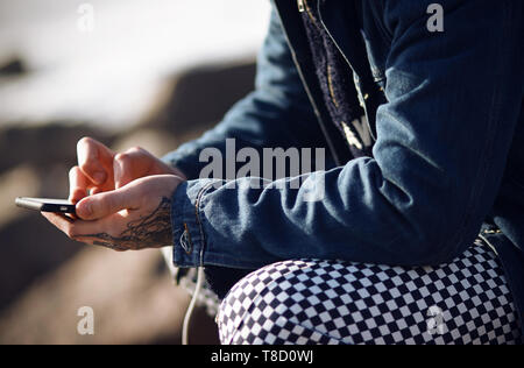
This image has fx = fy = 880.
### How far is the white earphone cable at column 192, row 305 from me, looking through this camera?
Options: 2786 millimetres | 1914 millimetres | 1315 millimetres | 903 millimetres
1315 millimetres

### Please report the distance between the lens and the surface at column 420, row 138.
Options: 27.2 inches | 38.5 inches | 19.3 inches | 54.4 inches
38.5 inches

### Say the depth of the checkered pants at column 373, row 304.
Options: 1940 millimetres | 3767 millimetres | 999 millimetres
999 millimetres

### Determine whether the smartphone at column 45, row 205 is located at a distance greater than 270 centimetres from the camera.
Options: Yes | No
No

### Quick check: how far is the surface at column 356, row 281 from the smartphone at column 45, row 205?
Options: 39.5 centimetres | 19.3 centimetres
39.5 centimetres

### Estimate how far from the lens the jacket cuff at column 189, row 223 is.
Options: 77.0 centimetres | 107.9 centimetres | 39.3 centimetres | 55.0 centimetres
107.9 centimetres

